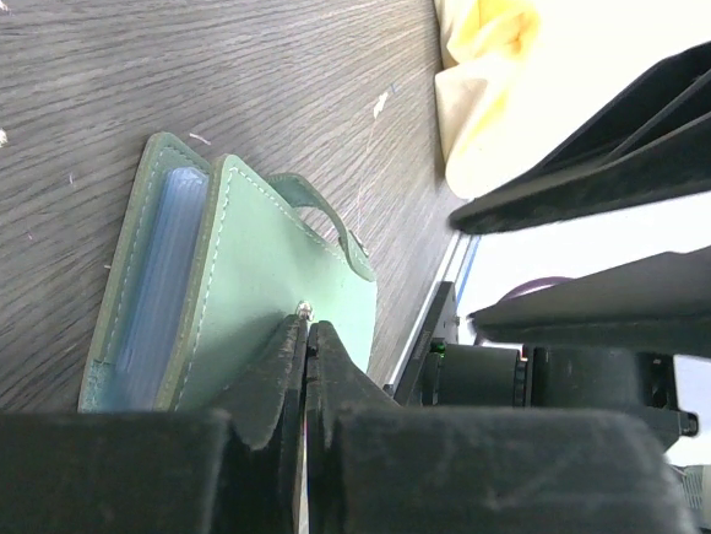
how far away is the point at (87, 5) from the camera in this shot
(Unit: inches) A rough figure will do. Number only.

4

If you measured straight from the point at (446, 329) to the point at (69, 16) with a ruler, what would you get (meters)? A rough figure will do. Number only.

0.37

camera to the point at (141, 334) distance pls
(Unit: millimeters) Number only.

120

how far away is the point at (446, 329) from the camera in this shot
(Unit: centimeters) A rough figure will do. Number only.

43

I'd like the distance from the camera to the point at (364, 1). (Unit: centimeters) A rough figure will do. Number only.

27

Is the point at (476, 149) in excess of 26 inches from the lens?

No

